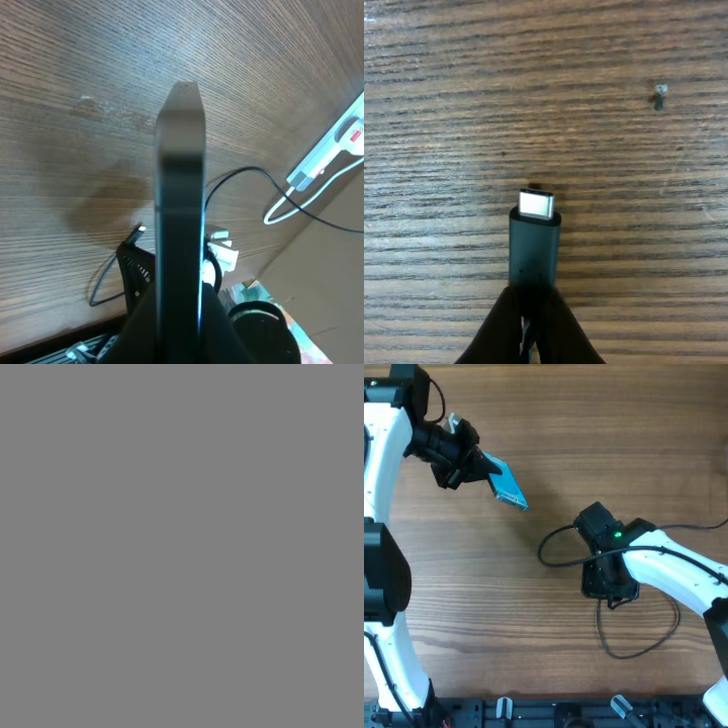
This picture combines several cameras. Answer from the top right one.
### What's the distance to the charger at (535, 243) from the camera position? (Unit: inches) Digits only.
3.2

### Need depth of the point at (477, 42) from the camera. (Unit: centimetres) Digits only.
6.2

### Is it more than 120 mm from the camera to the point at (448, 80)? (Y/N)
N.

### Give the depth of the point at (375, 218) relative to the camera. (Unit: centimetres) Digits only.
8.4

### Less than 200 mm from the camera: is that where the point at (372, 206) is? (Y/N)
Y.

